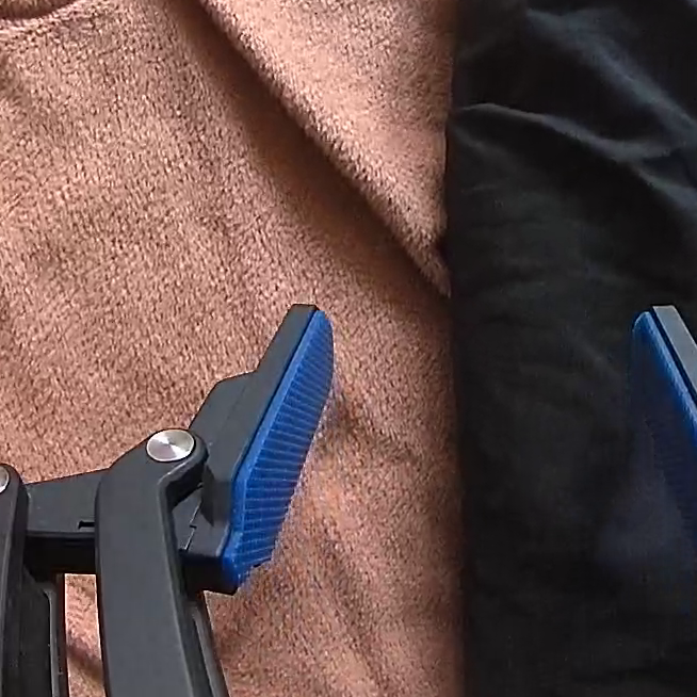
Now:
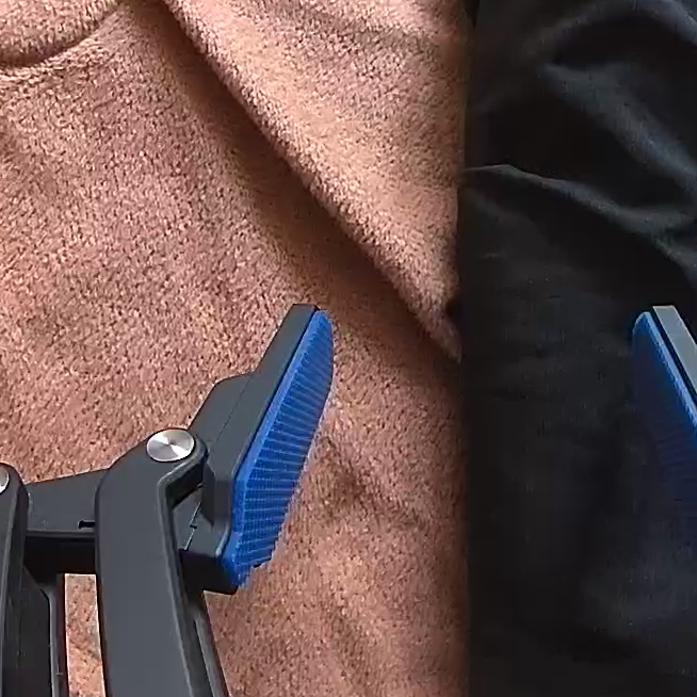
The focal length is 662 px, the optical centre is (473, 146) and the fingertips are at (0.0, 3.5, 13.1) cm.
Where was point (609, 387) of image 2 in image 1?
[594, 313]
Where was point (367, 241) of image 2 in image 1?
[359, 177]
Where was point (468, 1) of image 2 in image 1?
out of view
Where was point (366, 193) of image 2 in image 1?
[358, 133]
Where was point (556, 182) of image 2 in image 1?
[537, 116]
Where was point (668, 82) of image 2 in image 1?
[644, 26]
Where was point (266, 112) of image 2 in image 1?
[263, 57]
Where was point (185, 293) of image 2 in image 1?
[184, 228]
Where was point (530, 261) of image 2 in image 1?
[514, 193]
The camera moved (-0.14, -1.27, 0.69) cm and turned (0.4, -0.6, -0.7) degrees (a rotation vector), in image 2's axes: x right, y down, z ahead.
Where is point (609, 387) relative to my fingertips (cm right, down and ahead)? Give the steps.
In image 1: (594, 313)
Lens distortion: too large to triangulate
Estimated depth ≈ 12.5 cm
Right of the camera ≈ 2.7 cm
Down from the camera ≈ 4.9 cm
Offset = (right, down, depth) − fingertips = (2.7, 4.9, 12.5) − (0.0, 3.5, 13.1) = (2.7, 1.4, -0.6) cm
Between the fingers? maybe
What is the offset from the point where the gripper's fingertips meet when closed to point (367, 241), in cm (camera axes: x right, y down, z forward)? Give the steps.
In image 1: (359, 177)
Lens distortion: small
Corrected for the turn = (359, 177) rotated by (-0.4, 0.6, 0.7) degrees = (366, 180)
Shift in y = 180 − 241 = -61 px
Pixels from centre = 180 − 146 = 34 px
Depth = (focal length × move down − pixels from centre × move ahead) / shift = (662 × (-1.27) − 34 × 0.69) / (-61) = (-840.74 − 23.46) / (-61) = -864.2 / (-61) = 14.2 cm
Right of the camera = (x − centre x) × depth / focal length = (367 − 473) × 14.2 / 662 = -2.3 cm
Down from the camera = (y − centre y) × depth / focal length = (241 − 146) × 14.2 / 662 = 2.0 cm
Offset = (right, down, depth) − fingertips = (-2.3, 2.0, 14.2) − (0.0, 3.5, 13.1) = (-2.3, -1.5, 1.1) cm
Between the fingers? no
